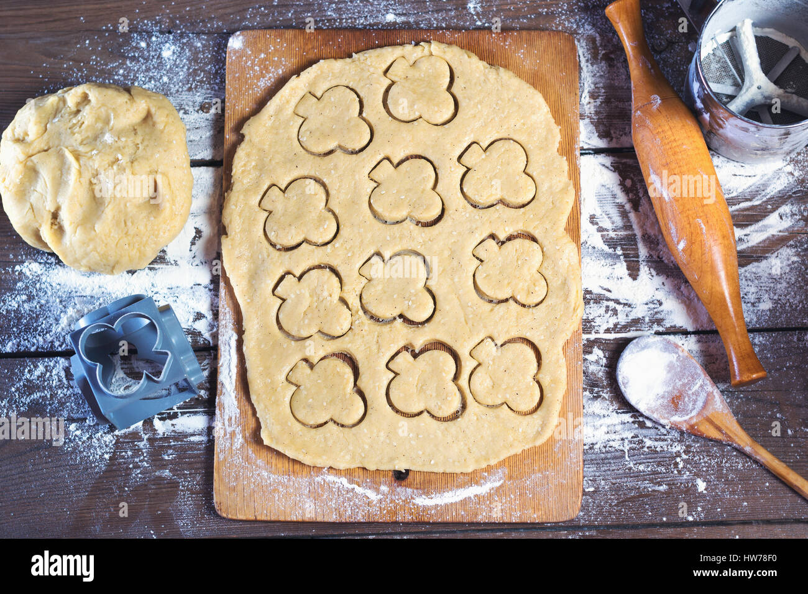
### What's the range from the camera to the wooden cutting board? Round it.
56cm

### From the camera, how far is the blue plastic cookie cutter? Round it.
56cm

### Does a 6cm opening suffice to grasp the blue plastic cookie cutter across its width? (Y/N)
N

